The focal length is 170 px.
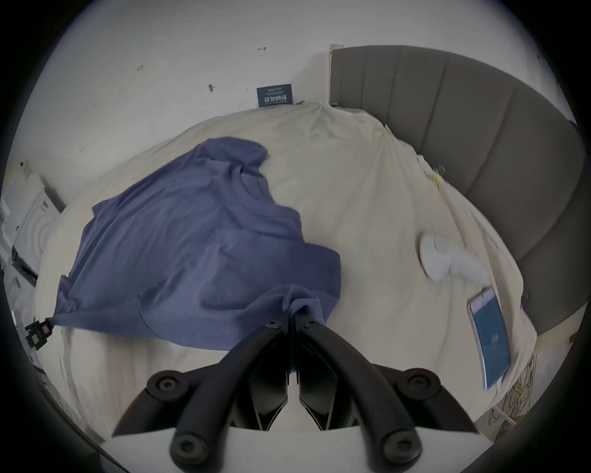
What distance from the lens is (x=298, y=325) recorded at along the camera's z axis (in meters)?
0.084

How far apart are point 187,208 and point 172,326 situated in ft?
0.623

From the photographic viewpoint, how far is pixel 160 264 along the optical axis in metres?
0.205

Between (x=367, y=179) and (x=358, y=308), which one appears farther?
(x=367, y=179)

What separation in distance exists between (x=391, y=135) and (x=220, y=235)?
0.445 meters

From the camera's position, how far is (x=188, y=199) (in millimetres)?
269

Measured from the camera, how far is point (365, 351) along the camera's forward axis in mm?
143

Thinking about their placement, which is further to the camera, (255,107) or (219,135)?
(255,107)

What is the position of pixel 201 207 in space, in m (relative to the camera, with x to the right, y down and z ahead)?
(-0.153, -0.049, 0.256)

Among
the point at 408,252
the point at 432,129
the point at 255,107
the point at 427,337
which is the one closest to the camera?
the point at 427,337

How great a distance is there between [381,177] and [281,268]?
229 mm

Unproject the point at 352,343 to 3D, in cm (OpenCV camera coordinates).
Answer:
(5.7, 10.7, 14.9)

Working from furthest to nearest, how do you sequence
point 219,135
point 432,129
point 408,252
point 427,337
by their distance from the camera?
1. point 219,135
2. point 432,129
3. point 408,252
4. point 427,337

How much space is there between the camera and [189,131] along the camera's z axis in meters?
0.599

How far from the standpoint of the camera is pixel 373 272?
18.7cm

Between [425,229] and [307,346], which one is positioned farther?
[425,229]

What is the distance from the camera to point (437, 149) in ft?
0.856

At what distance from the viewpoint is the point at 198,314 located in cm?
15.9

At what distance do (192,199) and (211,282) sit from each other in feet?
0.558

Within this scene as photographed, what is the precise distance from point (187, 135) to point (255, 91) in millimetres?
407

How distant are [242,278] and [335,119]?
541mm

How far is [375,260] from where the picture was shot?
0.194m

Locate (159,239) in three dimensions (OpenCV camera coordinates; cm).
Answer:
(-22.1, 0.3, 23.0)
